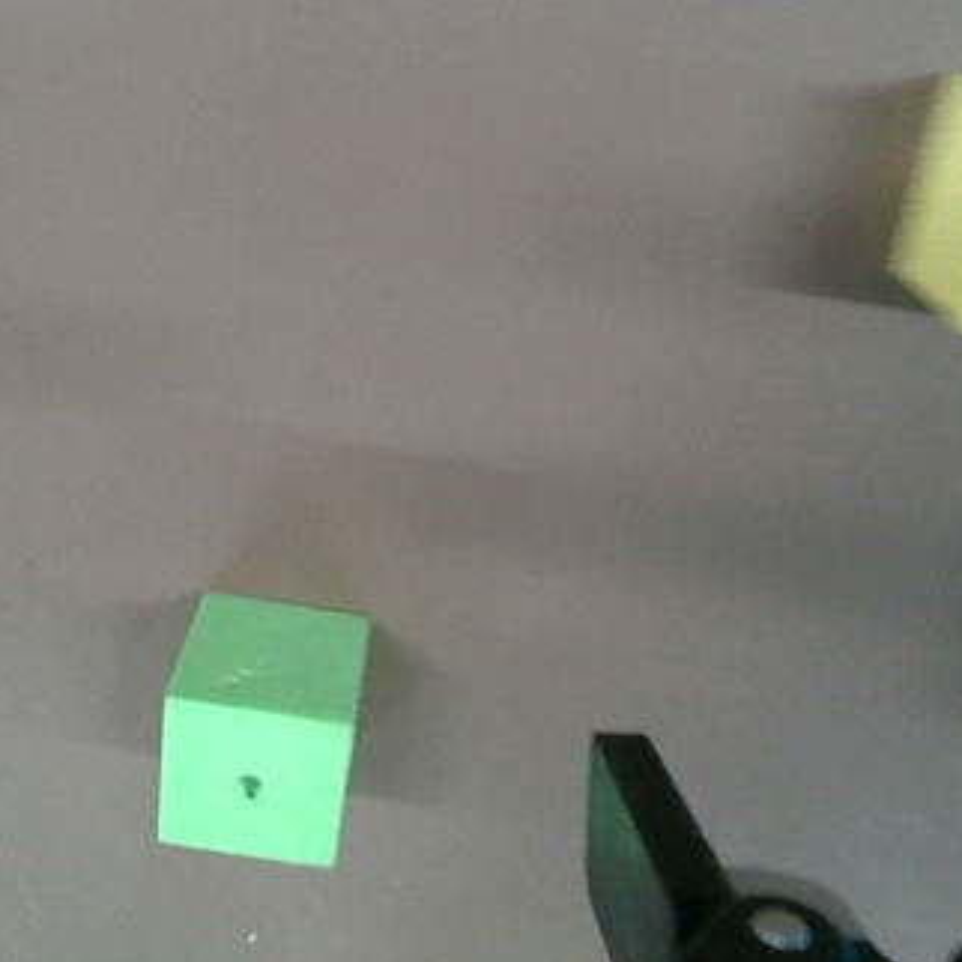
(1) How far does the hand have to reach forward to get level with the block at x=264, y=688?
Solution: 8.0 in more.
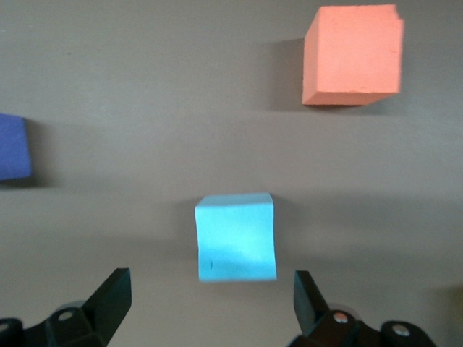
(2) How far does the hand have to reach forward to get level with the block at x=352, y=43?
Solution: 2.3 in more.
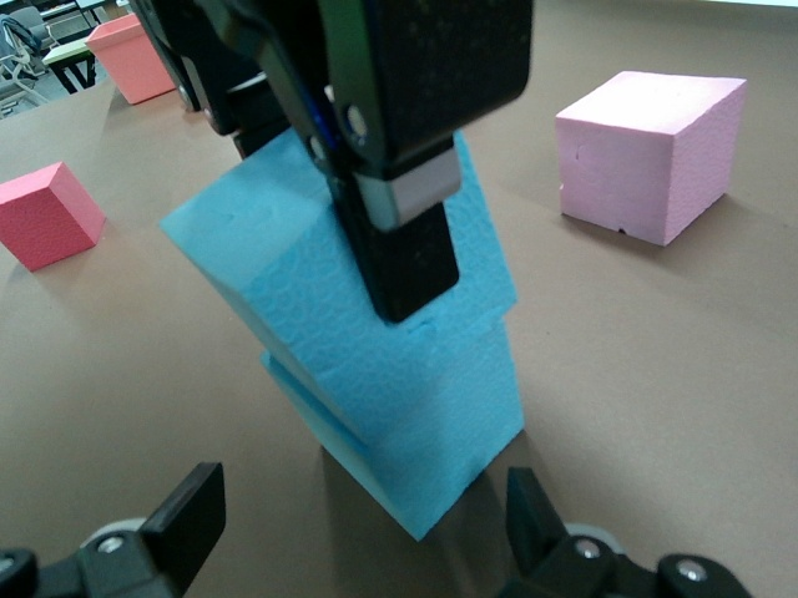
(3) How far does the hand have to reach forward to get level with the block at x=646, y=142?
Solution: 2.8 in more.
